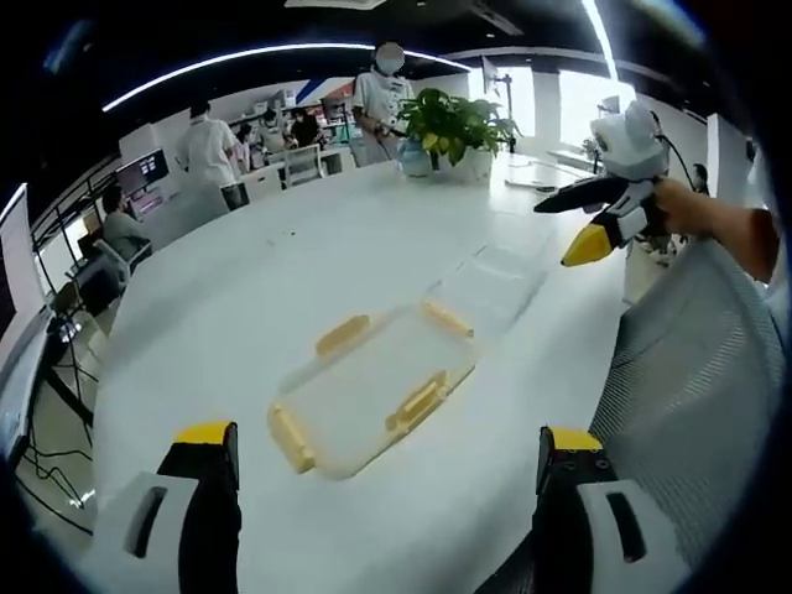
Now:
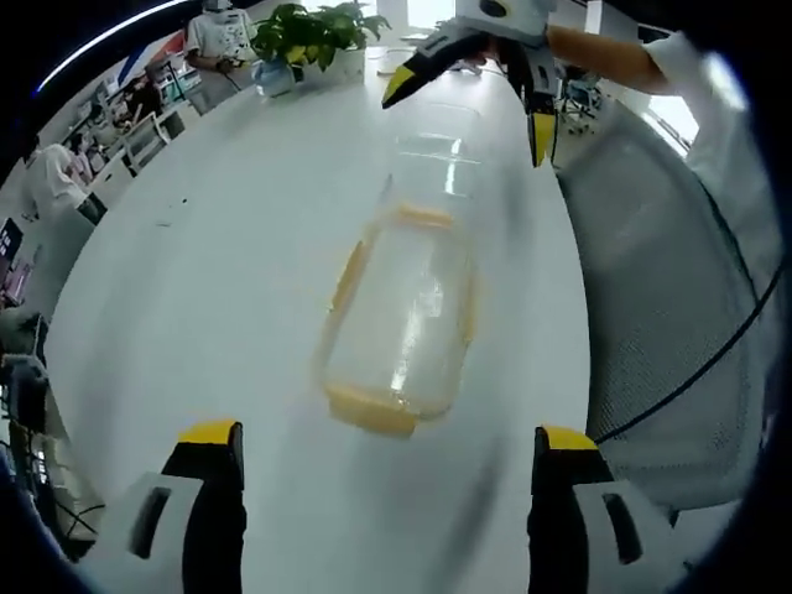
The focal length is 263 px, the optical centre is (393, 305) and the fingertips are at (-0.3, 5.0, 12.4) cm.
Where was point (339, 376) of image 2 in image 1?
[287, 406]
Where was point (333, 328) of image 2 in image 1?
[312, 371]
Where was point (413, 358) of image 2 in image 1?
[357, 419]
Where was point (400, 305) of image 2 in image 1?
[375, 378]
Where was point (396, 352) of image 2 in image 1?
[347, 411]
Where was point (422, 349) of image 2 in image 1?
[366, 418]
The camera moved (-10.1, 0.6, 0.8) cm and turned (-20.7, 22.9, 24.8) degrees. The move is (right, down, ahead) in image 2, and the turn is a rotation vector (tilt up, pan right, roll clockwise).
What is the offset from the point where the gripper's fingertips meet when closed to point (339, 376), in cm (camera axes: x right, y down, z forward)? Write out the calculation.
Match in image 1: (287, 406)
Lens distortion: large, but it mostly cancels out here
With the camera's turn undone = (287, 406) rotated by (20.7, -22.9, -24.8) degrees = (203, 382)
Parallax in x = 203 - 339 = -136 px
Pixels from centre = 203 - 393 = -190 px
Depth = (focal length * move right - pixels from centre * move ahead) / parallax = (263 * (-10.1) - (-190) * 0.8) / (-136) = (-2656.3 - (-152)) / (-136) = -2504.3 / (-136) = 18.4 cm
Right of the camera: about -3.9 cm
Down from the camera: about 5.2 cm
From the fingertips = (right, down, depth) - fingertips = (-3.9, 5.2, 18.4) - (-0.3, 5.0, 12.4) = (-3.6, 0.2, 6.0) cm
Between the fingers? no
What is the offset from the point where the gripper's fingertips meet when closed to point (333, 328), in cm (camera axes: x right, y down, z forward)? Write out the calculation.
Match in image 1: (312, 371)
Lens distortion: small
With the camera's turn undone = (312, 371) rotated by (20.7, -22.9, -24.8) degrees = (207, 337)
Parallax in x = 207 - 333 = -126 px
Pixels from centre = 207 - 393 = -186 px
Depth = (focal length * move right - pixels from centre * move ahead) / parallax = (263 * (-10.1) - (-186) * 0.8) / (-126) = (-2656.3 - (-148.8)) / (-126) = -2507.5 / (-126) = 19.9 cm
Right of the camera = (x - centre x) * depth / focal length = (333 - 393) * 19.9 / 263 = -4.5 cm
Down from the camera = (y - centre y) * depth / focal length = (328 - 305) * 19.9 / 263 = 1.7 cm
From the fingertips = (right, down, depth) - fingertips = (-4.5, 1.7, 19.9) - (-0.3, 5.0, 12.4) = (-4.2, -3.3, 7.5) cm
Between the fingers? no
